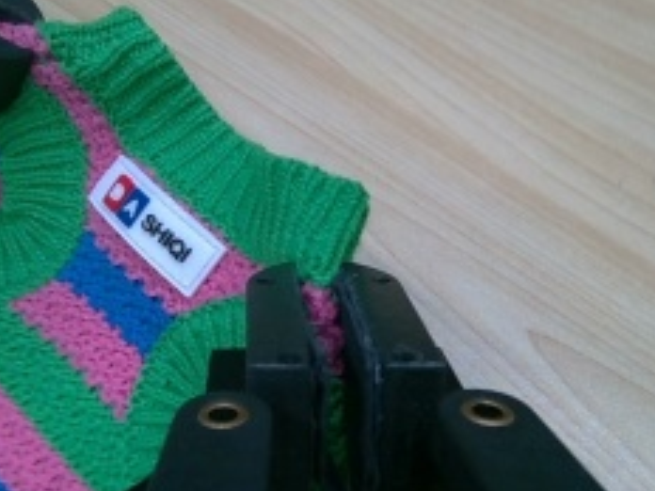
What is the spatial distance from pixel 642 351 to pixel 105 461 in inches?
5.34

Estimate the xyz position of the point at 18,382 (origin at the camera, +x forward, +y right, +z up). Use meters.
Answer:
(0.134, -0.071, -0.032)

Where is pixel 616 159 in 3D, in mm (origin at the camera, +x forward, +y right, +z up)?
(202, 90, 27)

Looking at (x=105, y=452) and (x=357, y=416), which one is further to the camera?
(x=105, y=452)

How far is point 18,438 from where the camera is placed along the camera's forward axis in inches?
4.90

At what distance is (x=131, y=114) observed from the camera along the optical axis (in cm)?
14.0

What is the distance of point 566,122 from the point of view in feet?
0.692

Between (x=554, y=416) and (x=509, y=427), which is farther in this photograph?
(x=554, y=416)

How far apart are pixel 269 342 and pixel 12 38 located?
0.316 ft

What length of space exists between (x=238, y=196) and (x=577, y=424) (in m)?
0.099

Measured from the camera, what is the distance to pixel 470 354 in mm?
163

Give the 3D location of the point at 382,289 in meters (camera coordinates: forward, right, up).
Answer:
(0.096, 0.008, -0.007)

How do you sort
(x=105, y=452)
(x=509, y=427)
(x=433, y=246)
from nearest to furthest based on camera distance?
(x=509, y=427) < (x=105, y=452) < (x=433, y=246)

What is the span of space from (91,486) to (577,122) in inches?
7.16

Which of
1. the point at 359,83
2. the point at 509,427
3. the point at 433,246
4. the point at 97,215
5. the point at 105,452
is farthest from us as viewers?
the point at 359,83

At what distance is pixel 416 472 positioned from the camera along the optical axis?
76mm

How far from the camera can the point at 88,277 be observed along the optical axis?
5.70 inches

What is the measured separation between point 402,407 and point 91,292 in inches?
3.73

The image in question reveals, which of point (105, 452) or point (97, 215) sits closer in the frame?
point (105, 452)

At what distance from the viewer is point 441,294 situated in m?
0.173

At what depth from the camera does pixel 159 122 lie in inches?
5.57

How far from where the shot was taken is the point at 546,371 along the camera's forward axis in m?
0.161
